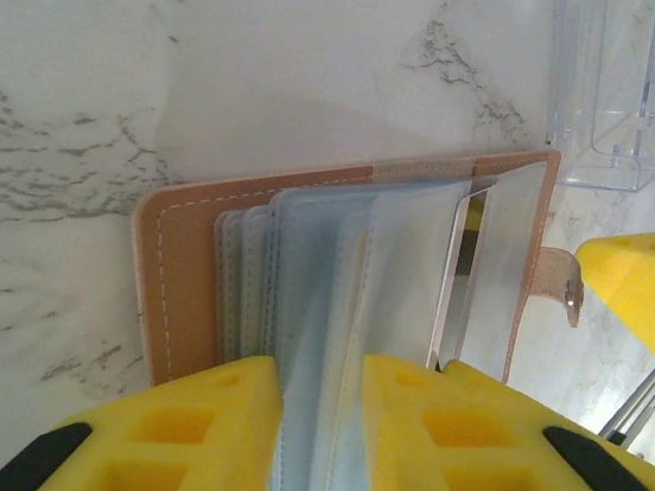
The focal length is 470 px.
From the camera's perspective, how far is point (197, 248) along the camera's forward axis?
8.3 cm

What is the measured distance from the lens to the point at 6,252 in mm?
65

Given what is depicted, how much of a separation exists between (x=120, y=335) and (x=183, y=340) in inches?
0.44

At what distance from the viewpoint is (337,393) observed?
0.327 ft

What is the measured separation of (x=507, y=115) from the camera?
0.15m

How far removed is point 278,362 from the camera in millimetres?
93

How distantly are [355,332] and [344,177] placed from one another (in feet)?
0.12

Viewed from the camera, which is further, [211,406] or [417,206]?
[417,206]

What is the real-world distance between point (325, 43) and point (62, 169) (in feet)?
0.19

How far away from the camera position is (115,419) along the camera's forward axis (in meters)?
0.07

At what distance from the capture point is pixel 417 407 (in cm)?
7.1

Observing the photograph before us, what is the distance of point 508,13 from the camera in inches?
5.50

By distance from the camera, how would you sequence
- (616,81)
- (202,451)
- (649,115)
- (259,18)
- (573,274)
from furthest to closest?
1. (649,115)
2. (616,81)
3. (573,274)
4. (259,18)
5. (202,451)

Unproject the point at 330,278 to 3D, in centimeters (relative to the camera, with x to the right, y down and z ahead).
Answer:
(0.1, 0.6, 9.0)

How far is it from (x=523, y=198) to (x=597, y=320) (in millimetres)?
194

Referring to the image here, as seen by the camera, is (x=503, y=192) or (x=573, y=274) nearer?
(x=503, y=192)

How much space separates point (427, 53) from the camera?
0.12m

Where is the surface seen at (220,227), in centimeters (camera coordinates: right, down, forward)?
(-2.0, -0.3, 8.5)

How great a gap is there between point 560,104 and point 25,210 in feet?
0.61

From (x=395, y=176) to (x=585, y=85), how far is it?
0.13 m

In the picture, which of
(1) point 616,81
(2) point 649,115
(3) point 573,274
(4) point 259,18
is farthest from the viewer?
(2) point 649,115

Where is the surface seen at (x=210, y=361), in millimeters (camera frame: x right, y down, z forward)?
(-23, 23, 91)

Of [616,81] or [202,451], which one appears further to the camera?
[616,81]
